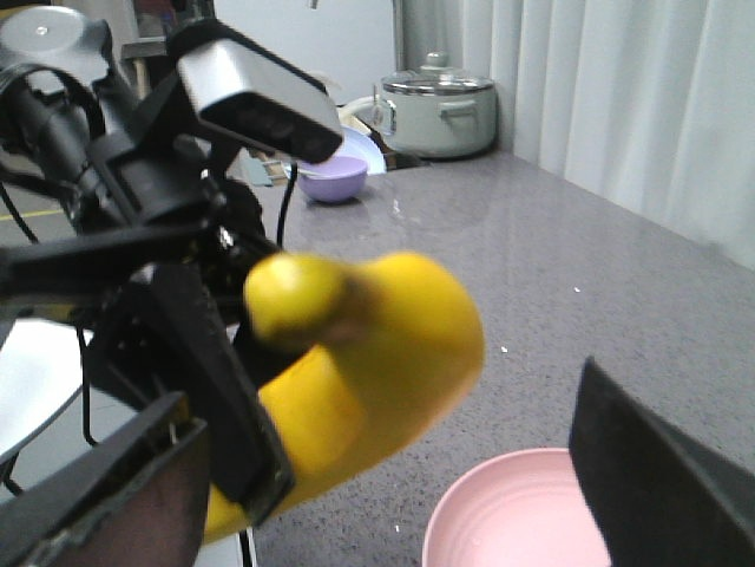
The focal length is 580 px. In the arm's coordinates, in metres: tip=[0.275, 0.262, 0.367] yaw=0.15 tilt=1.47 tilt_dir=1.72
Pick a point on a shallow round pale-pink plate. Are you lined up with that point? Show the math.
Shallow round pale-pink plate: at (514, 513)
Going straight down, the gripper lands at: (388, 429)
Offset right in the image ≈ 0.087 m
Offset up in the image ≈ 0.201 m (measured in the arm's xy plane; from this camera angle, the point appears below the landing spot)
Image right, in the arm's axes = (cos(yaw), sin(yaw)) = (cos(0.15), sin(0.15)) = (0.989, 0.149)
Image up, in the arm's axes = (-sin(yaw), cos(yaw)) = (-0.149, 0.989)
Move = offset right × image right + offset up × image up = 0.087 × (0.989, 0.149) + 0.201 × (-0.149, 0.989) = (0.056, 0.212) m
Target = tip + move = (0.275, 0.262) + (0.056, 0.212) = (0.331, 0.474) m
Length of the move = √(0.056² + 0.212²) = 0.219 m
Lined up (within 0.02 m)? 0.219 ≥ 0.02, so no
